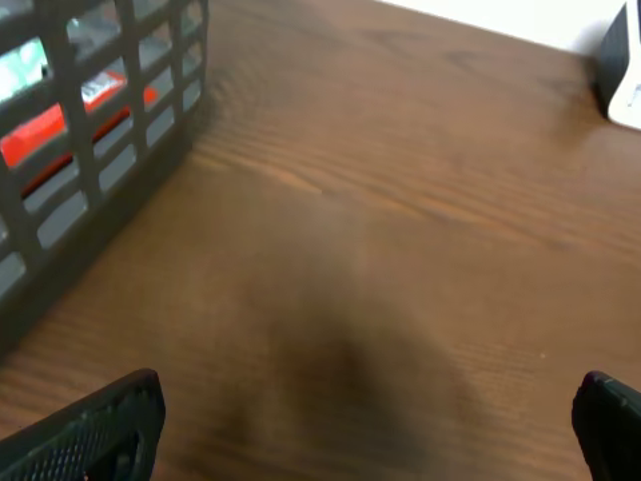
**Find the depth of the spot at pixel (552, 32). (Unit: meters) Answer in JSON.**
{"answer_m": 0.50}

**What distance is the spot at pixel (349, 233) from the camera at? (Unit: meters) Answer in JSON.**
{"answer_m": 0.28}

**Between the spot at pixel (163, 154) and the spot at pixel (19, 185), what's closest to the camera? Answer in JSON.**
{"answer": "spot at pixel (19, 185)"}

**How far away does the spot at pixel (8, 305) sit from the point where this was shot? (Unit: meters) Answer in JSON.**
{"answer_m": 0.18}

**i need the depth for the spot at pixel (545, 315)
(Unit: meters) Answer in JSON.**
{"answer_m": 0.25}

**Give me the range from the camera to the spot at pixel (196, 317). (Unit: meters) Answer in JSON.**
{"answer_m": 0.23}

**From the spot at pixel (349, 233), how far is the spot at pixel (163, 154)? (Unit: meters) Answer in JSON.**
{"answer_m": 0.12}

